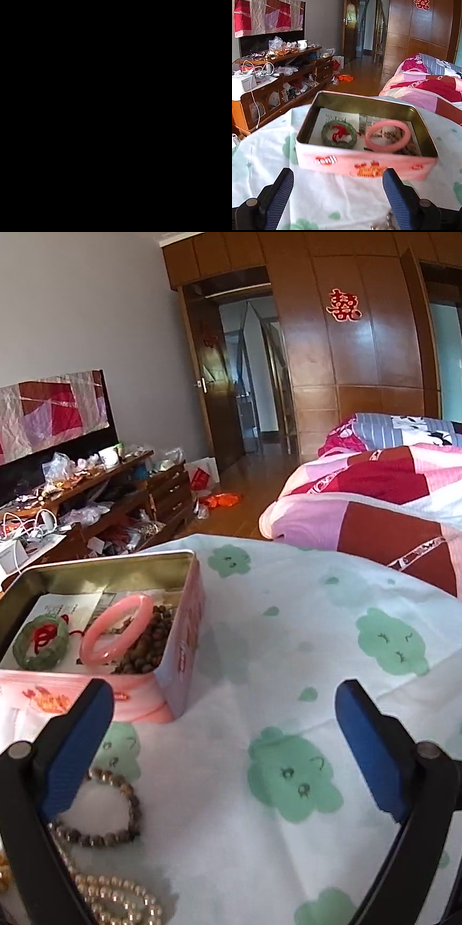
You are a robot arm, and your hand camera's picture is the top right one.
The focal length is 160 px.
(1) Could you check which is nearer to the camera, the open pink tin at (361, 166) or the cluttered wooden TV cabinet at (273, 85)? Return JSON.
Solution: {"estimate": "open pink tin"}
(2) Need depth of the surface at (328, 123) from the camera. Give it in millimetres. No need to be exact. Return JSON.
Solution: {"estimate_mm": 268}
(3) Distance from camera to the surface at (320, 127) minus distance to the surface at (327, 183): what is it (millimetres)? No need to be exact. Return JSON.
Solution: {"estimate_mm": 85}
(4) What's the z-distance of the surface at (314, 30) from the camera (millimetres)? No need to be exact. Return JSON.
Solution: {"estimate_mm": 2044}
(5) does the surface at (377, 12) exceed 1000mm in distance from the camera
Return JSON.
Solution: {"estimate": true}
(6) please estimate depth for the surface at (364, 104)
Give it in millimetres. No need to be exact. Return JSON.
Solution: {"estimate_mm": 314}
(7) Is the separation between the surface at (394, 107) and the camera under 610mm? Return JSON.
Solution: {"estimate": true}
